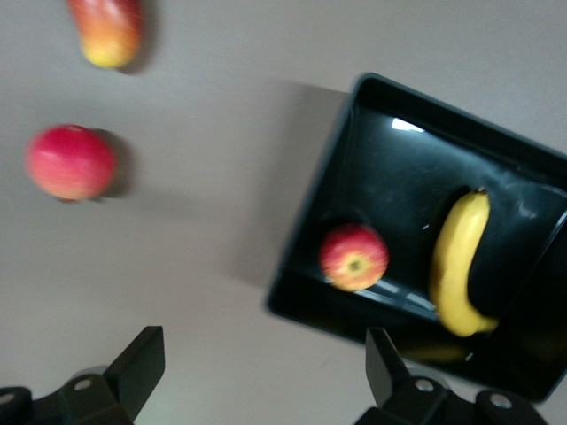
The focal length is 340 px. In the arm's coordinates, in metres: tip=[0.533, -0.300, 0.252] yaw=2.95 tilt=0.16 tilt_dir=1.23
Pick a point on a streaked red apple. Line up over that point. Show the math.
Streaked red apple: pixel (109, 24)
Where the gripper would land: (282, 214)
Gap right in the image ≈ -0.158 m
Gap up in the image ≈ 0.200 m
Image right, in the arm's axes = (cos(yaw), sin(yaw)) = (cos(2.95), sin(2.95)) = (-0.982, 0.190)
Image up, in the arm's axes = (-sin(yaw), cos(yaw)) = (-0.190, -0.982)
Move = gap right · image right + gap up · image up = -0.158 · (-0.982, 0.190) + 0.200 · (-0.190, -0.982) = (0.117, -0.226) m
Goal = tip + move = (0.533, -0.300) + (0.117, -0.226) = (0.650, -0.526) m
Length of the move = √(0.117² + (-0.226)²) = 0.254 m
Lined up to begin with (within 0.02 m)? 0.254 ≥ 0.02, so no
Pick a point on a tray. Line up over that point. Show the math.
Tray: pixel (406, 152)
Where the gripper would land: (282, 214)
Gap right in the image ≈ 0.142 m
Gap up in the image ≈ 0.072 m
Image right, in the arm's axes = (cos(yaw), sin(yaw)) = (cos(2.95), sin(2.95)) = (-0.982, 0.190)
Image up, in the arm's axes = (-sin(yaw), cos(yaw)) = (-0.190, -0.982)
Move = gap right · image right + gap up · image up = 0.142 · (-0.982, 0.190) + 0.072 · (-0.190, -0.982) = (-0.153, -0.044) m
Goal = tip + move = (0.533, -0.300) + (-0.153, -0.044) = (0.380, -0.344) m
Length of the move = √((-0.153)² + (-0.044)²) = 0.159 m
Lined up to begin with (within 0.02 m)? 0.159 ≥ 0.02, so no
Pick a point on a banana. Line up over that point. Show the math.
Banana: pixel (457, 243)
Where the gripper would land: (282, 214)
Gap right in the image ≈ 0.193 m
Gap up in the image ≈ -0.024 m
Image right, in the arm's axes = (cos(yaw), sin(yaw)) = (cos(2.95), sin(2.95)) = (-0.982, 0.190)
Image up, in the arm's axes = (-sin(yaw), cos(yaw)) = (-0.190, -0.982)
Move = gap right · image right + gap up · image up = 0.193 · (-0.982, 0.190) + (-0.024) · (-0.190, -0.982) = (-0.185, 0.060) m
Goal = tip + move = (0.533, -0.300) + (-0.185, 0.060) = (0.348, -0.240) m
Length of the move = √((-0.185)² + 0.060²) = 0.194 m
Lined up to begin with (within 0.02 m)? 0.194 ≥ 0.02, so no
